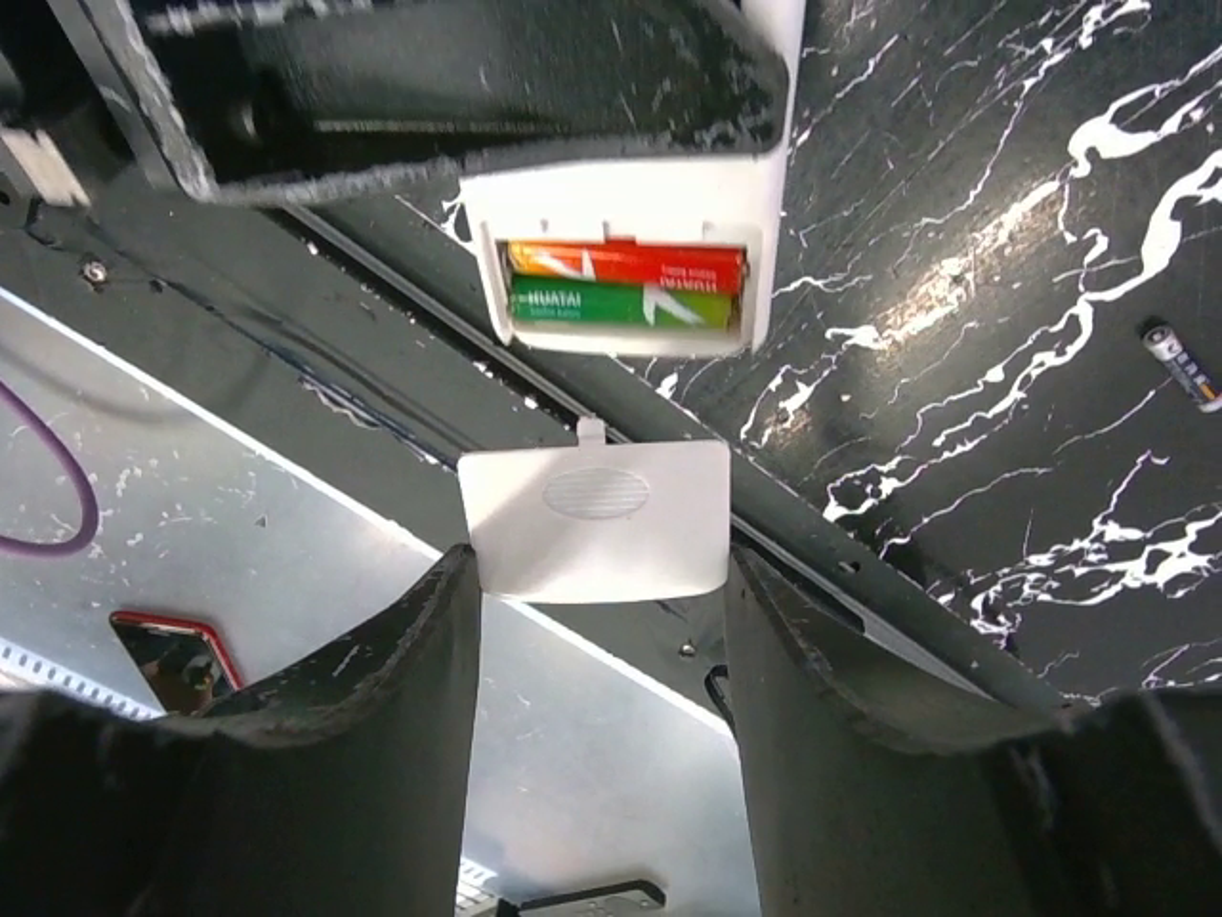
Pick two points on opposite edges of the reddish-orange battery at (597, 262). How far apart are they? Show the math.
Actual span ≈ 4.2 cm
Opposite edges: (508, 257), (746, 271)
Span in pixels = √((746 - 508)² + (271 - 257)²) = 238 px
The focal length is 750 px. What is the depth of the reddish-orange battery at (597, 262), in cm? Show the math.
Depth = focal length × actual span / span in pixels = 750 × 4.2 / 238 = 13.2 cm
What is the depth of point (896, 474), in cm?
34.5
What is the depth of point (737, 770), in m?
0.515
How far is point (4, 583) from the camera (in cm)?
51.2
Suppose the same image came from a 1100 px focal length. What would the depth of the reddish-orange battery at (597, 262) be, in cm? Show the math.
Depth = focal length × actual span / span in pixels = 1100 × 4.2 / 238 = 19.4 cm
